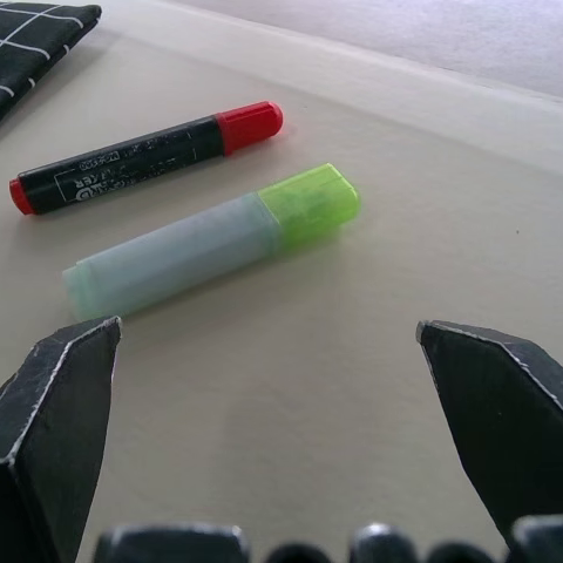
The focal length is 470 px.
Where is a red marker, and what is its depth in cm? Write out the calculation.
Location: (47, 188)
Edges: (13, 199), (282, 114)
Size in pixels = √((282 - 13)² + (199 - 114)²) = 282 px
Real size ≈ 11.8 cm
Depth = focal length · real size / size in pixels = 470 · 11.8 / 282 = 19.7 cm
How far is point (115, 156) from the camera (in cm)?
19.1
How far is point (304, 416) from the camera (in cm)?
12.8
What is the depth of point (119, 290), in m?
0.153
